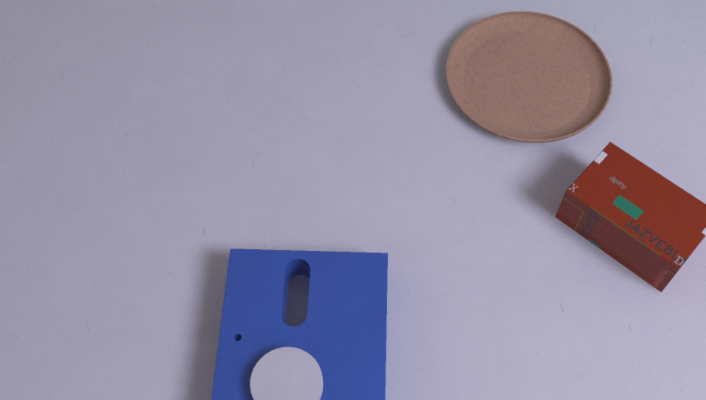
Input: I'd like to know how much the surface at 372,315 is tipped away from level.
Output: 0 degrees.
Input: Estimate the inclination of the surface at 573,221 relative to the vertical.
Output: 0 degrees.
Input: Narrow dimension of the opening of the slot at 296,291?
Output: 1.9 cm.
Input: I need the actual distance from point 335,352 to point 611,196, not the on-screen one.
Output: 24.1 cm.
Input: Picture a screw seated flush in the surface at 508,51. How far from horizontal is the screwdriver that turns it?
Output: 90 degrees.
